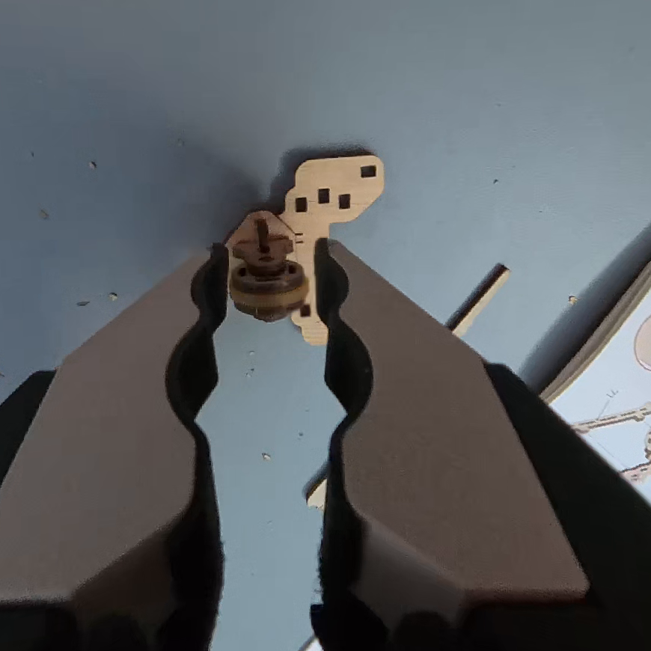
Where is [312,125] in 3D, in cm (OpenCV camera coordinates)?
(-0.4, -5.5, 16.3)

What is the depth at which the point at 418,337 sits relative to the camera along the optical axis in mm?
103

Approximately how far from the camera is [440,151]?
0.172 meters

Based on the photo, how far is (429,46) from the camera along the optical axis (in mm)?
160

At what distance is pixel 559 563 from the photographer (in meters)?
0.070

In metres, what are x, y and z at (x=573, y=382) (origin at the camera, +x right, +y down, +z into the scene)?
(0.077, 0.017, 0.198)

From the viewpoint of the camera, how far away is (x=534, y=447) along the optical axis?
0.275 feet

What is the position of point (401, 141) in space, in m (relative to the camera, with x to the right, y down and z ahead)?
(0.020, -0.052, 0.169)

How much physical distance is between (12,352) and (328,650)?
0.553 ft

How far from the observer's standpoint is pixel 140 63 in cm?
15.0

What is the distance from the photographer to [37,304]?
173 millimetres

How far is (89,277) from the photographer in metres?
0.172

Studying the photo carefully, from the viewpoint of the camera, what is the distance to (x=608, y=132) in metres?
0.177
